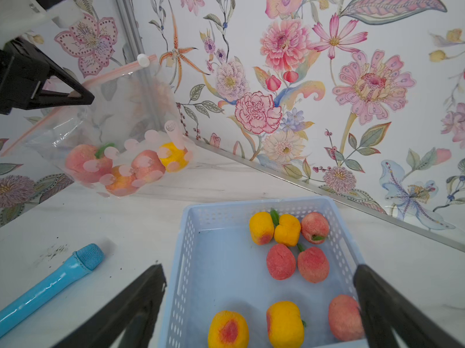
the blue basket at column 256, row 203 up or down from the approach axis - down
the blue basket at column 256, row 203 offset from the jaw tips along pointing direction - 29.6 cm
